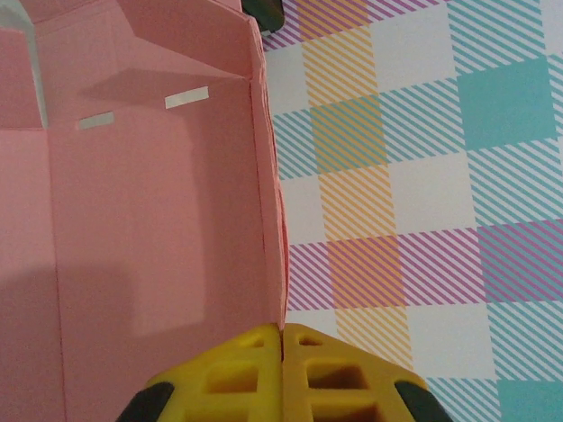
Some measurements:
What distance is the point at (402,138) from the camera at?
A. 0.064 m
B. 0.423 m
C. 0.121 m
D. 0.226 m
B
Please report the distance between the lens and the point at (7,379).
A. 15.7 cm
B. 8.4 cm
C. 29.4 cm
A
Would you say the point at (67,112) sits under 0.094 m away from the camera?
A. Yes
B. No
B
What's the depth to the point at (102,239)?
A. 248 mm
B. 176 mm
B
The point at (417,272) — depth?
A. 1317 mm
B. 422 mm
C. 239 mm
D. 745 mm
B
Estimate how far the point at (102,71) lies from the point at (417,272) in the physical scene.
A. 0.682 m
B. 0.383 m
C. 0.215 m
B
